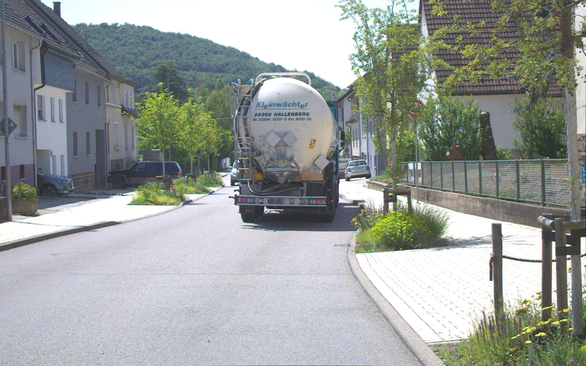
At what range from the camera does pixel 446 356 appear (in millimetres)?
8332

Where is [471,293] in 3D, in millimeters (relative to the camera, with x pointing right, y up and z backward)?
(2065, -1301, -11956)

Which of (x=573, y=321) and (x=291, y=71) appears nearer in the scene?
(x=573, y=321)

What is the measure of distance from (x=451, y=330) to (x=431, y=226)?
943 centimetres

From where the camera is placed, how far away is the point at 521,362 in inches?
294

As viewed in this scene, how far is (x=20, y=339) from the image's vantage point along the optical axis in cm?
948

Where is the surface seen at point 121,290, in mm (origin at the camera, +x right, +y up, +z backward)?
(-2184, -1423, -13418)

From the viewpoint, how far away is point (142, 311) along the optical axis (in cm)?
1138

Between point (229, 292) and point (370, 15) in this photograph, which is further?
point (370, 15)

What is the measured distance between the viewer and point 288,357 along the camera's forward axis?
28.2 ft

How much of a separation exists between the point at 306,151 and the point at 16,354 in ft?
57.0

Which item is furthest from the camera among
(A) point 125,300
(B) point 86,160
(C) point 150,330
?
(B) point 86,160

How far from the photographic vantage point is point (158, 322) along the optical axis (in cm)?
1049

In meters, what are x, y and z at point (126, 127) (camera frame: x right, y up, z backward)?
(-11.17, 3.49, -70.93)

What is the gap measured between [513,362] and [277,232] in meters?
16.9

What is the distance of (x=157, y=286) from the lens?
13.9m

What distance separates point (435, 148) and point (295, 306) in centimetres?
3083

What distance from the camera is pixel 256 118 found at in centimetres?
2589

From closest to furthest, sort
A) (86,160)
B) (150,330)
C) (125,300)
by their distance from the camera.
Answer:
(150,330), (125,300), (86,160)

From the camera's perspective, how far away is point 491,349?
26.0 feet

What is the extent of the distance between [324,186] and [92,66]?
33.5 meters

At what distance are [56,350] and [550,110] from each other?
34865mm

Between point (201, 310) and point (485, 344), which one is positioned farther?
point (201, 310)
